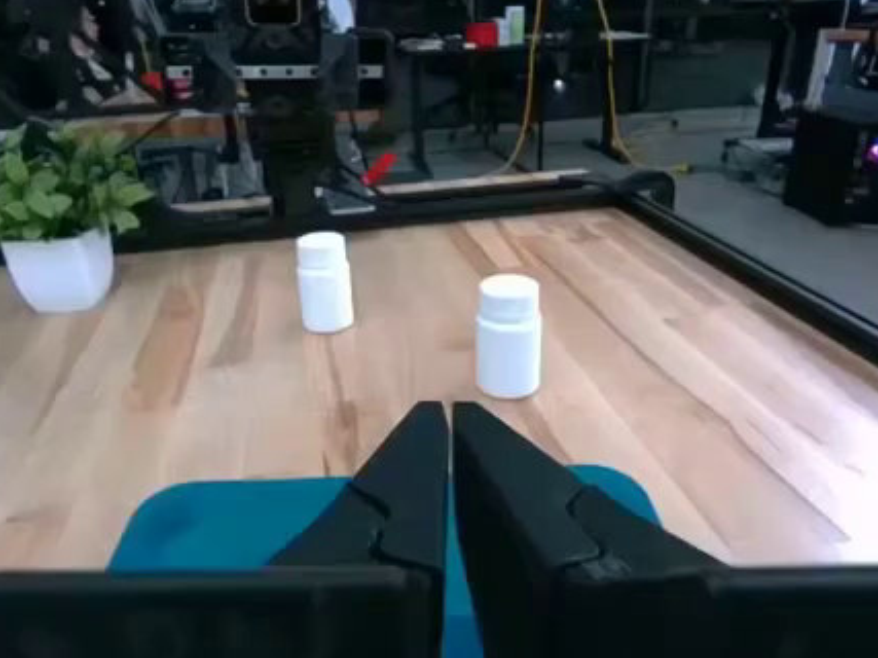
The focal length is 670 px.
- Tell me which way, left or right, the TCP should go for the white bottle at pixel (508, 346).
- Right, I think.
- How far away from the viewer does the white bottle at pixel (508, 346) sit?
- Close to 406 mm.
